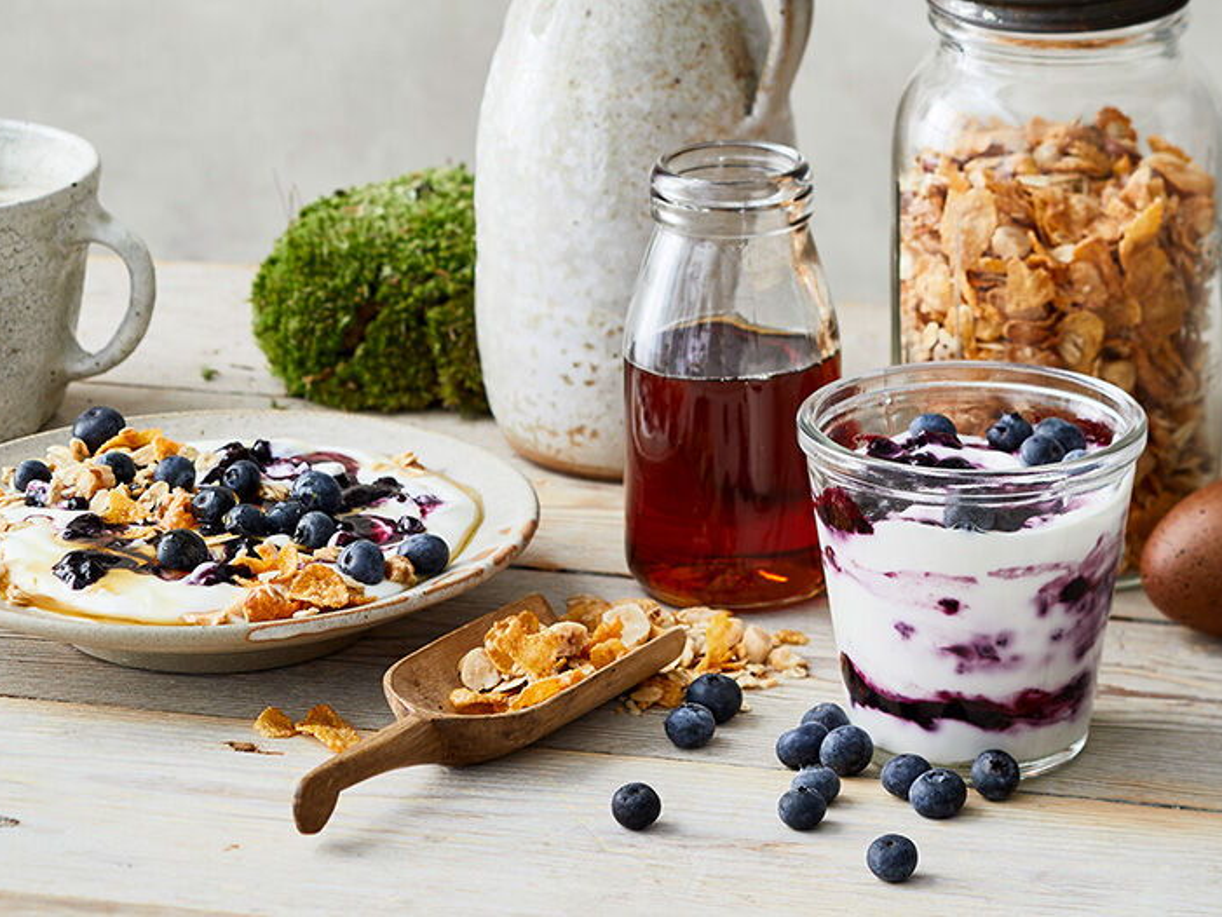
**Question:** What's farther from the viewpoint: the glass of yogurt parfait or the white ceramic vase?
**Answer:** The white ceramic vase.

**Question:** What's farther from the viewpoint: the spot at <307, 250> or the glass bottle of maple syrup?
**Answer:** The spot at <307, 250>.

**Question:** Tell me the distance between the wooden scoop located at <466, 731> and the spot at <307, 250>.
**Answer:** Around 0.285m.

**Question:** Estimate how far from the lens the wooden scoop is.
**Answer:** Around 0.822m.

**Question:** Depth to the glass storage jar located at <1071, 175>, please.
**Answer:** Around 0.919m.

